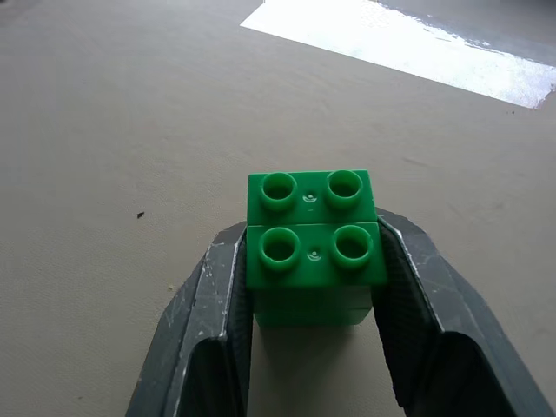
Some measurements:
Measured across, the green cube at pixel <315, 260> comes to 3 cm.
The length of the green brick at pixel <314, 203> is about 3 cm.
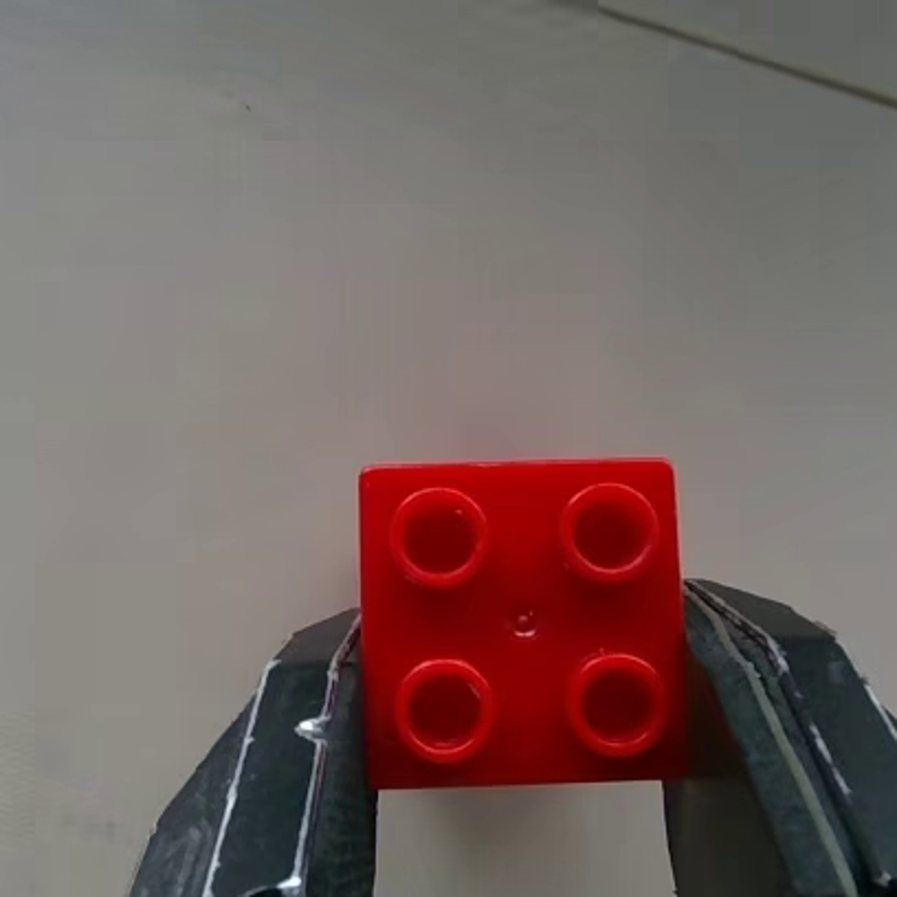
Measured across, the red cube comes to 3 cm.
